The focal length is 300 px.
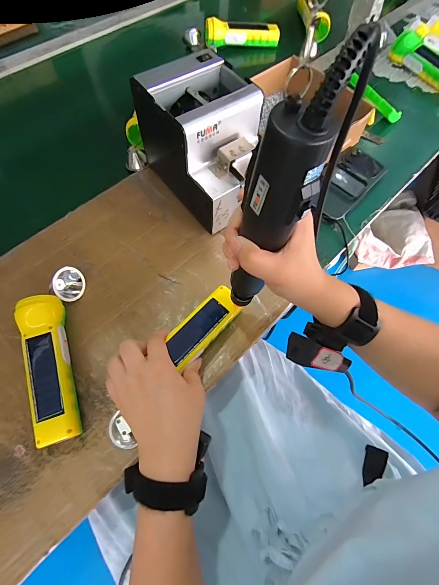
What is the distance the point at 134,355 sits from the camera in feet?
1.02

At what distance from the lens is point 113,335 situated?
38.1 centimetres

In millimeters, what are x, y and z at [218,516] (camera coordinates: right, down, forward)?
(-2, 266, 356)

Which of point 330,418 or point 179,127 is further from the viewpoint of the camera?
point 330,418

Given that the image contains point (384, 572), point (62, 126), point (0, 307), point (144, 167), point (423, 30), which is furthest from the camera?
point (62, 126)

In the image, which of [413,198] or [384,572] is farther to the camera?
[413,198]

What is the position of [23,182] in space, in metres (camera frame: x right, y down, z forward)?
(-0.613, -0.344, 0.939)

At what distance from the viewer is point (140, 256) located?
43.6 cm

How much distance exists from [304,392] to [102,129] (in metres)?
1.05

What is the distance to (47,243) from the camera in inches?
17.20

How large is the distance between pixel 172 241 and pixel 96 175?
0.80 m

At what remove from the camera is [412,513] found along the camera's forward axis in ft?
0.62

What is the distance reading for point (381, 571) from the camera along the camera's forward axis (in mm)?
172

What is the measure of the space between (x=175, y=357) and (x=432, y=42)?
2.753 ft

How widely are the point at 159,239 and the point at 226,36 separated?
53.1 centimetres

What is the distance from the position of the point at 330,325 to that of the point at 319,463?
0.644 feet

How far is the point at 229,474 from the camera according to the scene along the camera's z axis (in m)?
0.36

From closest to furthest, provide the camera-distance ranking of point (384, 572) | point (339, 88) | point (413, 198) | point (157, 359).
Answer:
point (339, 88) < point (384, 572) < point (157, 359) < point (413, 198)

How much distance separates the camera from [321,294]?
10.84 inches

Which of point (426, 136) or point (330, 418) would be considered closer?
point (330, 418)

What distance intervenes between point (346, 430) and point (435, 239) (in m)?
1.05

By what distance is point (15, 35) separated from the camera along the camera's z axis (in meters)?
0.65

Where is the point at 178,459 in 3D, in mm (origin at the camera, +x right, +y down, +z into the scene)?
(-36, 148, 265)
